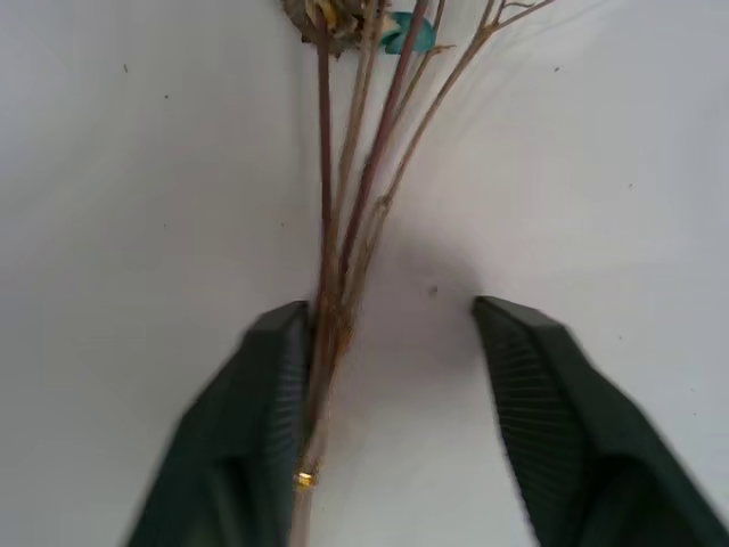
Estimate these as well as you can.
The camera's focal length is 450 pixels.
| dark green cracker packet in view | No. |
